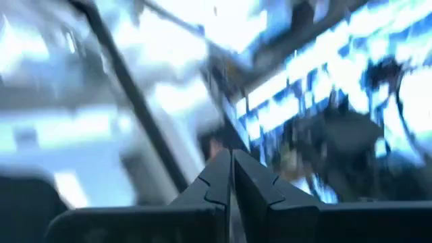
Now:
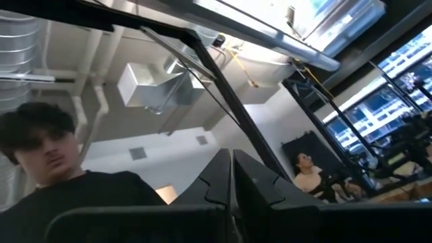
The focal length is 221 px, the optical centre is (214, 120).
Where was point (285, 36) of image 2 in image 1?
[207, 32]
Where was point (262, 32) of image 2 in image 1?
[183, 24]
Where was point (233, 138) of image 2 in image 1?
hidden
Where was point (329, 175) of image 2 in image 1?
hidden
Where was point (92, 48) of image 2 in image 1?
out of view
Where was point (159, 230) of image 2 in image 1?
on the gripper
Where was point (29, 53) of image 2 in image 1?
out of view
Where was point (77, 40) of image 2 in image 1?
out of view
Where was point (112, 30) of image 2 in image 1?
out of view
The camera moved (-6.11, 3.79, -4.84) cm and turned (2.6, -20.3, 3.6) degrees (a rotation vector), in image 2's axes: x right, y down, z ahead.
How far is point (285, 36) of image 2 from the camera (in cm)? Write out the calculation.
In image 1: (207, 32)
Lens distortion: small
With the camera's turn undone = (207, 32) rotated by (-2.6, 20.3, -3.6) degrees = (282, 38)
Disparity in x = 282 - 285 = -3 px, too small to triangulate
Depth by eye ≈ 235.6 cm
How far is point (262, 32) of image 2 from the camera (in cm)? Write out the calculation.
In image 1: (183, 24)
Lens distortion: small
With the camera's turn undone = (183, 24) rotated by (-2.6, 20.3, -3.6) degrees = (256, 35)
Disparity in x = 256 - 262 = -6 px, too small to triangulate
Depth by eye ≈ 198.5 cm
